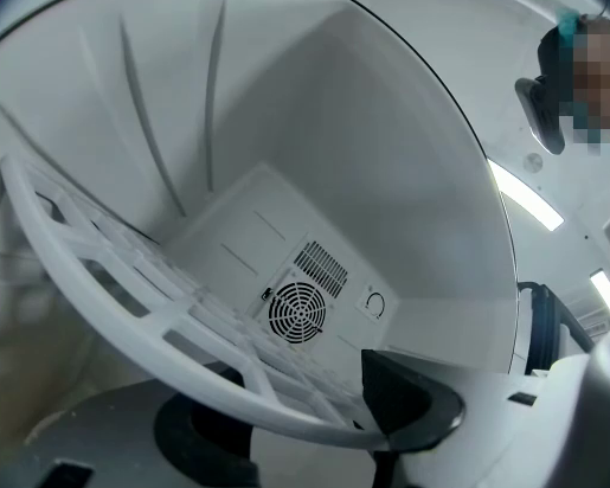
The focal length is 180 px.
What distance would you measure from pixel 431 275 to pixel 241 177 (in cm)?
29.5

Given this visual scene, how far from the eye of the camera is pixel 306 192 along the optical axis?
0.252 meters

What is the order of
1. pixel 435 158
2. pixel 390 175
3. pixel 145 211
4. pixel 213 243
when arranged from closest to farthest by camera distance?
pixel 145 211 < pixel 435 158 < pixel 390 175 < pixel 213 243

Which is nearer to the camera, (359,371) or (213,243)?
(213,243)

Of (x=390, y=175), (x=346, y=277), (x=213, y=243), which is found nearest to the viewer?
(x=390, y=175)

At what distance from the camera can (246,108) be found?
0.116 metres

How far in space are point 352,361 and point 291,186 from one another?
0.938ft

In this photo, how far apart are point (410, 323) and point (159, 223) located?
0.361 metres

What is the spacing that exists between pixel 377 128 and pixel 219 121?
126mm

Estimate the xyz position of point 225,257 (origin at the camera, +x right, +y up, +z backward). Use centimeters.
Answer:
(-9.3, -1.5, -19.8)

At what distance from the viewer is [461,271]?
185 millimetres

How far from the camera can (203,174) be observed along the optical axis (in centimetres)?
14.2

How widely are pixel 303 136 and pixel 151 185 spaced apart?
15.6 cm

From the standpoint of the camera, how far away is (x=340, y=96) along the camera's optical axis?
0.132 m

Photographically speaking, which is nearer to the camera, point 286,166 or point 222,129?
point 222,129

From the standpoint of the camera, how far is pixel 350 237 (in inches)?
10.67

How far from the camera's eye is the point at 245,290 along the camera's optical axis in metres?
0.200

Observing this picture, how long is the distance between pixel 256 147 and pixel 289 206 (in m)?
0.089

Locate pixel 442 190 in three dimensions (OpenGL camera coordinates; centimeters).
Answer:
(12.7, 5.3, -14.0)

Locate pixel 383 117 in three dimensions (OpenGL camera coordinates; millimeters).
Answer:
(64, 107, -128)

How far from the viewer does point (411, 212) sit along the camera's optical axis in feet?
0.589

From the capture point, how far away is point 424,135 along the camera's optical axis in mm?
118

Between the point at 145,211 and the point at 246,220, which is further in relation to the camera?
the point at 246,220
